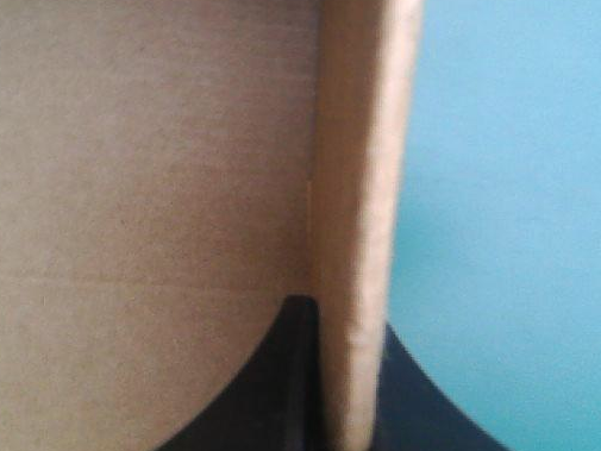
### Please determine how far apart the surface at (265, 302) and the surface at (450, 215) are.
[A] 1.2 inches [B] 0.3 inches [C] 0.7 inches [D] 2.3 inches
[D]

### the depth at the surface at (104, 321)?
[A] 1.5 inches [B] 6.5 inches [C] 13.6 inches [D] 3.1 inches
[B]

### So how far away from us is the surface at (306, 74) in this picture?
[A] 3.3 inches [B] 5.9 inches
[B]

